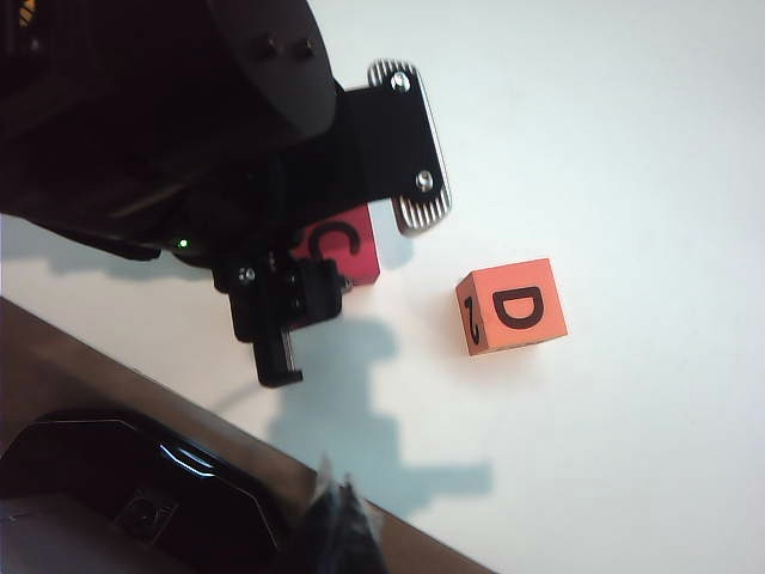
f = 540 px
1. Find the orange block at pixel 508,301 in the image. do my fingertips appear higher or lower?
In the image, the fingertips appear lower than the orange block at pixel 508,301.
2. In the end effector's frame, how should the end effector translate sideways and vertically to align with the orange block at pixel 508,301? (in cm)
Aligning the claw with the orange block at pixel 508,301 in the tool frame takes 7.9 cm to the right and 10.4 cm down.
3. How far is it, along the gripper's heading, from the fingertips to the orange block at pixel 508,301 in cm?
Along the tool axis, the orange block at pixel 508,301 sits beyond the tool tip by 22.2 cm.
